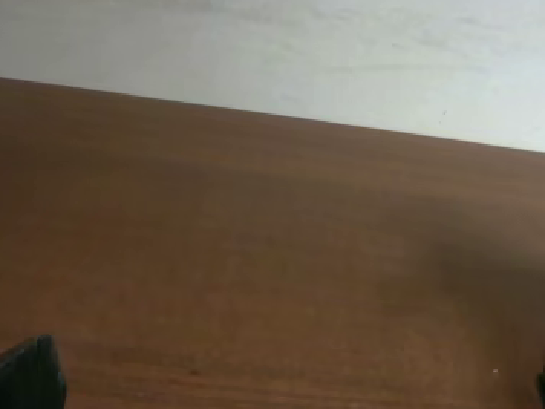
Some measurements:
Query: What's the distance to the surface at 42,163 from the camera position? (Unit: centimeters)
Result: 48.0 cm from the camera.
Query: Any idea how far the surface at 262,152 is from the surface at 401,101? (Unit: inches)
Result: Roughly 7.5 in.
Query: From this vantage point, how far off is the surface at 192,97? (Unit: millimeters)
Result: Roughly 625 mm from the viewpoint.
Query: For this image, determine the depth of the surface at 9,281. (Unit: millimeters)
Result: Roughly 349 mm from the viewpoint.
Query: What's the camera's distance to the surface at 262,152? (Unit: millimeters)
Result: Depth: 537 mm.
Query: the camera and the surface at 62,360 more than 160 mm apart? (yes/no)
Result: Yes.
